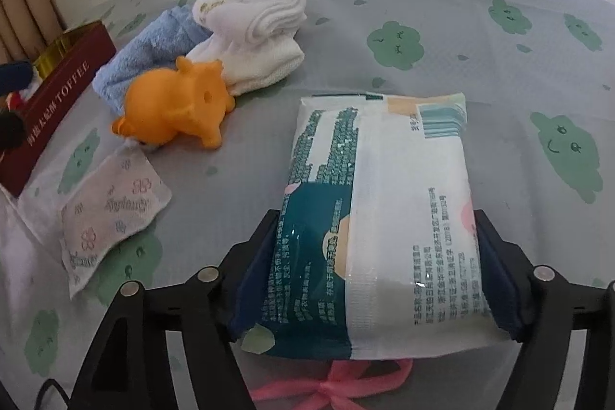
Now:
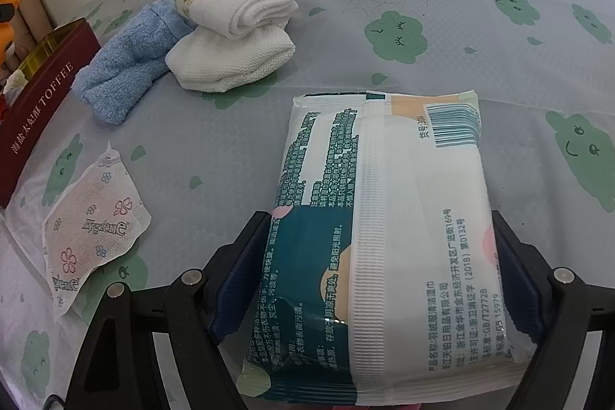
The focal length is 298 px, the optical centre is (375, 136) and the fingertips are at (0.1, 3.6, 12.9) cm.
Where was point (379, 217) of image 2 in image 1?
[375, 193]
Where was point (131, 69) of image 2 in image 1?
[150, 69]
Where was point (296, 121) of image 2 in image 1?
[304, 117]
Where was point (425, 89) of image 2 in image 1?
[419, 92]
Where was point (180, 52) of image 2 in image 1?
[197, 56]
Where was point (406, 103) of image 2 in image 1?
[401, 103]
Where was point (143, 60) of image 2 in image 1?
[161, 62]
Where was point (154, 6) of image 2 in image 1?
[173, 12]
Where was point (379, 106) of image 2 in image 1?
[377, 105]
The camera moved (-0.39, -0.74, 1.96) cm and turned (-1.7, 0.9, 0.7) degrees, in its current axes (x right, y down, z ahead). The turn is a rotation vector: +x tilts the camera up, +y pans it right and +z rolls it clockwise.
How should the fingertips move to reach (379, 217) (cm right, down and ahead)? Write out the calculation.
In image 1: (375, 193)
Lens distortion: small
Corrected for the turn = (375, 193) rotated by (1.7, -0.9, -0.7) degrees = (371, 184)
Shift in y = 184 - 217 = -33 px
Pixels from centre = 184 - 136 = 48 px
Depth = (focal length * move down - pixels from centre * move ahead) / shift = (298 * (-0.74) - 48 * 1.96) / (-33) = (-220.52 - 94.08) / (-33) = -314.6 / (-33) = 9.5 cm
Right of the camera = (x - centre x) * depth / focal length = (379 - 375) * 9.5 / 298 = 0.1 cm
Down from the camera = (y - centre y) * depth / focal length = (217 - 136) * 9.5 / 298 = 2.6 cm
Offset = (right, down, depth) - fingertips = (0.1, 2.6, 9.5) - (0.1, 3.6, 12.9) = (0.0, -1.0, -3.4) cm
Is that point where the fingertips would close? no
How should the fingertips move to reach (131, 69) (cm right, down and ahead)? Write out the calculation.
In image 1: (150, 69)
Lens distortion: too large to triangulate
Depth by eye ≈ 15.9 cm
Right of the camera ≈ -18.0 cm
Down from the camera ≈ -5.0 cm
Offset = (right, down, depth) - fingertips = (-18.0, -5.0, 15.9) - (0.1, 3.6, 12.9) = (-18.1, -8.6, 3.0) cm
Is that point where the fingertips would close? no
